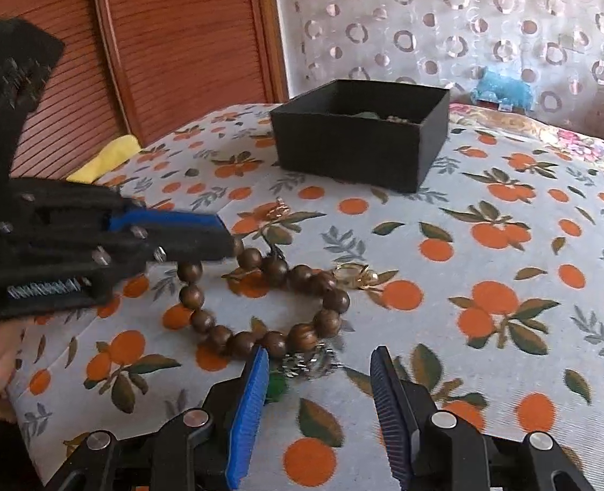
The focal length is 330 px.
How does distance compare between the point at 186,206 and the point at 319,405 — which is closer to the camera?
the point at 319,405

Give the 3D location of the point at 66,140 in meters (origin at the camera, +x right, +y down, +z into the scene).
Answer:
(-0.658, -0.307, 0.722)

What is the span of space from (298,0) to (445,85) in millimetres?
1162

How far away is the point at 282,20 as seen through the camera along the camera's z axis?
6.543ft

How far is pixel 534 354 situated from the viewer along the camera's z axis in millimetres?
126

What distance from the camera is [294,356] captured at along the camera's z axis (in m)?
0.144

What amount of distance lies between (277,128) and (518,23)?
6.650 feet

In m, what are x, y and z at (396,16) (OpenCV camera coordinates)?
(0.558, -1.444, 1.648)

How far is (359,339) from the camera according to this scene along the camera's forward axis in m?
0.152

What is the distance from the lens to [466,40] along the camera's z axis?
1.538 meters

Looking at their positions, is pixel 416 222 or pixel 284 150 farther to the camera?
pixel 284 150

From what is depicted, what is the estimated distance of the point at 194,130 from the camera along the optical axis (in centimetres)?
45.3

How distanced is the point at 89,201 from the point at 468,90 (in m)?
2.177

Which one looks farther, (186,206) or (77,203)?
(186,206)

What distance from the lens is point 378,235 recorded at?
0.208 meters

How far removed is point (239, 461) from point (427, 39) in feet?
7.271

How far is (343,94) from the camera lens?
0.339 metres
